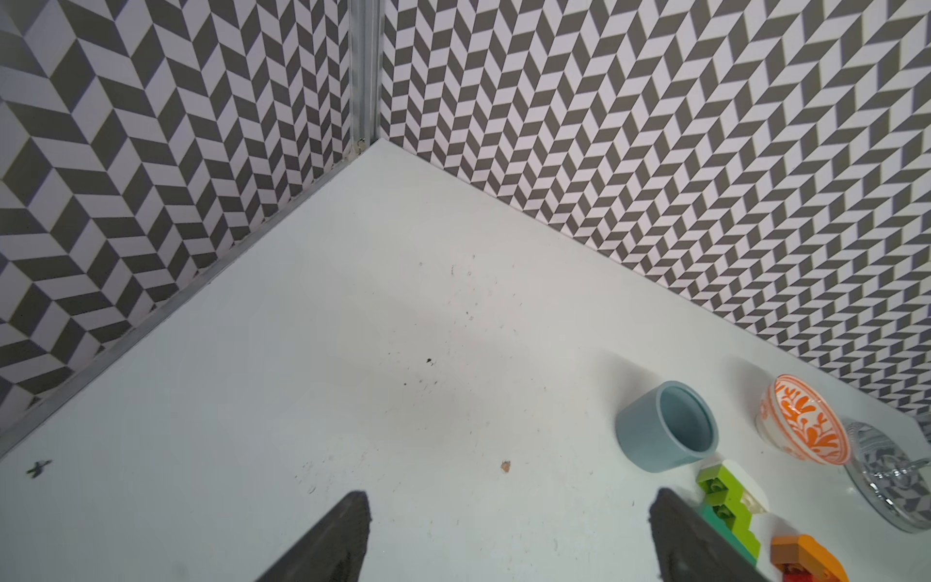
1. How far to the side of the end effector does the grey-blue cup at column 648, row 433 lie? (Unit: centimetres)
From here, 15.9 centimeters to the right.
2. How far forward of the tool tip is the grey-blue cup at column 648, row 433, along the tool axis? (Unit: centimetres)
Roughly 18.7 centimeters.
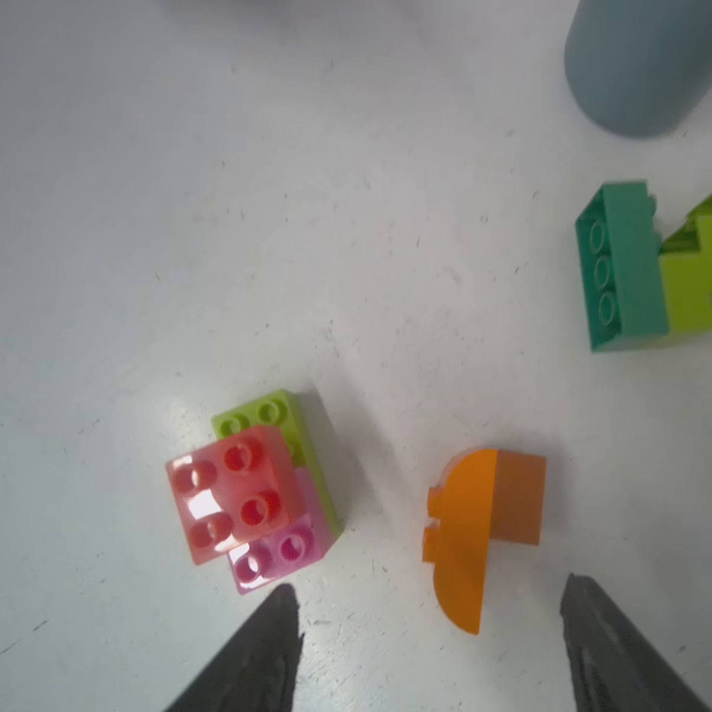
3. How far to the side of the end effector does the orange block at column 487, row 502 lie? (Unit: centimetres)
From here, 2.6 centimeters to the right.
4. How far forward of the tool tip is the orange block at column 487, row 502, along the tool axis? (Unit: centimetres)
Roughly 5.3 centimeters.
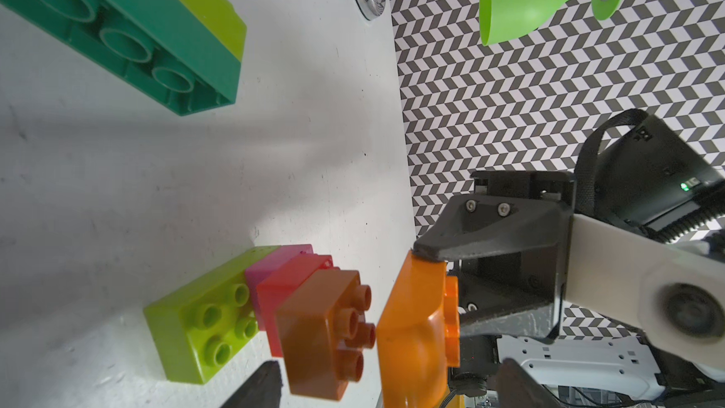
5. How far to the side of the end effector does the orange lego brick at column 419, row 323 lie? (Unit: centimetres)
From here, 1.3 centimeters to the right.
